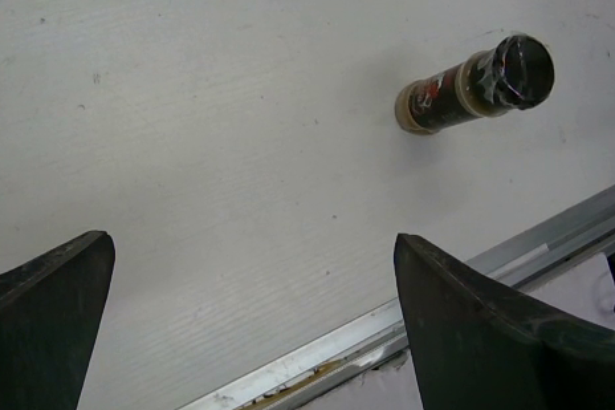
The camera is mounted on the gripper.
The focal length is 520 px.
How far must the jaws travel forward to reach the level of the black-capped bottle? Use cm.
15.2 cm
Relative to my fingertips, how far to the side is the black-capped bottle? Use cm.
right 12.2 cm
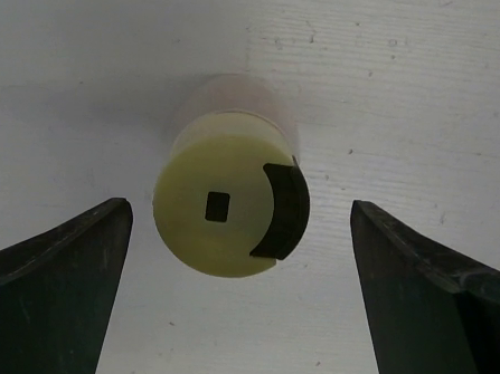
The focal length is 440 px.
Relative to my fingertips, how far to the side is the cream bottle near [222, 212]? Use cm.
left 0.4 cm
